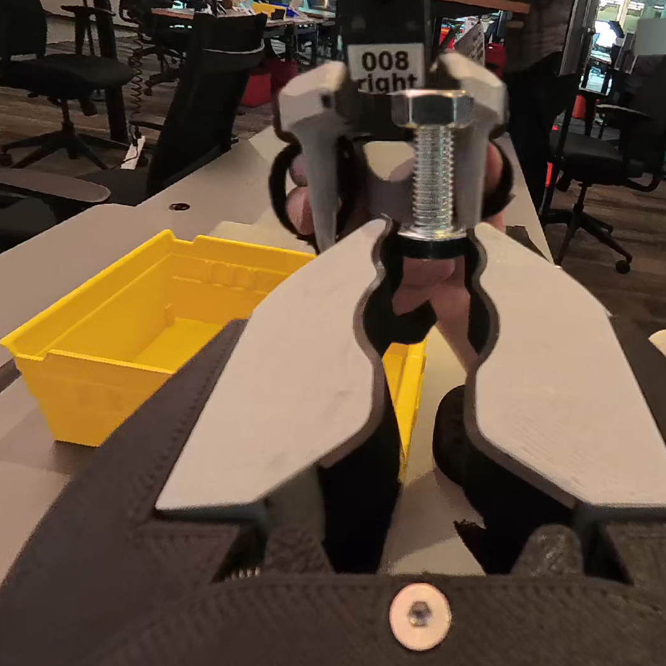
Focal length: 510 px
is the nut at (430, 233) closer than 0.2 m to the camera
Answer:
Yes.
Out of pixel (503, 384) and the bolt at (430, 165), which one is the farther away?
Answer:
The bolt at (430, 165).
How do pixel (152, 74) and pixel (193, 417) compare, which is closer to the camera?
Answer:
Pixel (193, 417).
